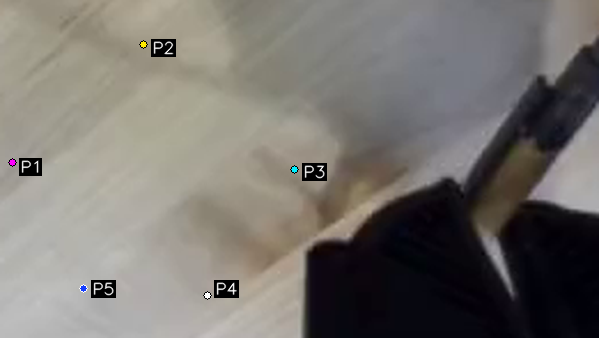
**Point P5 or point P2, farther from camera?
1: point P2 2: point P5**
2

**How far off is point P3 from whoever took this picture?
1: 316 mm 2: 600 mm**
1

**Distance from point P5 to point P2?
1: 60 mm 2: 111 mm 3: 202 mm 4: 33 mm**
2

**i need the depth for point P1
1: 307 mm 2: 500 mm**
1

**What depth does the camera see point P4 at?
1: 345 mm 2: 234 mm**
1

